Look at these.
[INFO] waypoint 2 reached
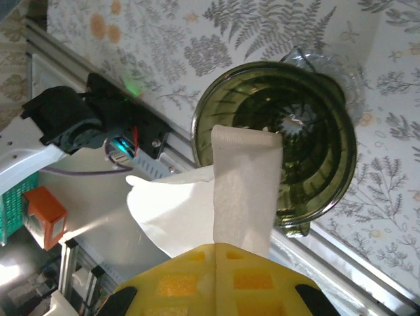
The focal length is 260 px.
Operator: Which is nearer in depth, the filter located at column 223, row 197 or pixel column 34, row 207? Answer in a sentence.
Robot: In the depth comparison of the filter located at column 223, row 197 and pixel column 34, row 207, the closer one is the filter located at column 223, row 197.
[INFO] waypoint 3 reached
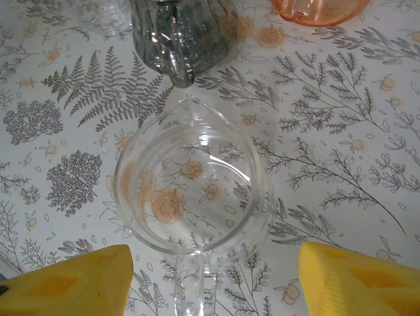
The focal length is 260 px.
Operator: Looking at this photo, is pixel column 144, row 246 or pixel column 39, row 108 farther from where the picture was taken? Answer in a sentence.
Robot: Between pixel column 144, row 246 and pixel column 39, row 108, the greater distance from the camera belongs to pixel column 39, row 108.
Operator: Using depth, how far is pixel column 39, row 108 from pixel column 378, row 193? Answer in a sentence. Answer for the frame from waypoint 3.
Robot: The distance of pixel column 39, row 108 from pixel column 378, row 193 is about 34.2 cm.
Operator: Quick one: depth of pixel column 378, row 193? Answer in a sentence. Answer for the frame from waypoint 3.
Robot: Along the camera's viewing axis, pixel column 378, row 193 is 20.6 cm out.
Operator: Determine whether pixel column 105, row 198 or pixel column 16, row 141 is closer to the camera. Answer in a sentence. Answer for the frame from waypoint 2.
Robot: For pixel column 105, row 198 versus pixel column 16, row 141, closer to the camera is pixel column 16, row 141.
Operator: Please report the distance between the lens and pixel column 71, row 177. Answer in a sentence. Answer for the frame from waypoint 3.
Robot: By my estimate, pixel column 71, row 177 is 24.7 cm from the camera.
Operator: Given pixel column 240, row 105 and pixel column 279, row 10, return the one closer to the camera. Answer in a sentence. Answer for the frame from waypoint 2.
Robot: Measured from the camera, the closer of pixel column 240, row 105 and pixel column 279, row 10 is pixel column 240, row 105.
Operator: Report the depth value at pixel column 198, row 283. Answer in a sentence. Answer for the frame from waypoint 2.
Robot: By my estimate, pixel column 198, row 283 is 6.4 cm from the camera.
